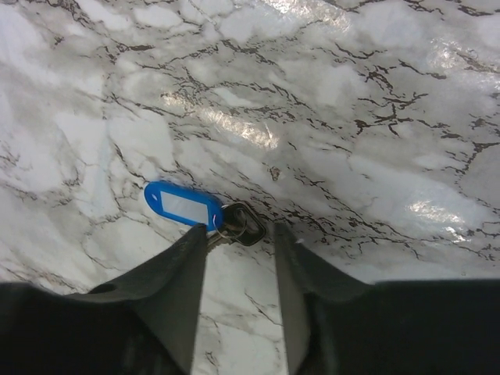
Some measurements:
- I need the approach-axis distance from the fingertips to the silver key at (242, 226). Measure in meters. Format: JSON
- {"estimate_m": 0.007}
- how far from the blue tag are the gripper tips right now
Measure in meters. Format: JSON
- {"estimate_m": 0.035}
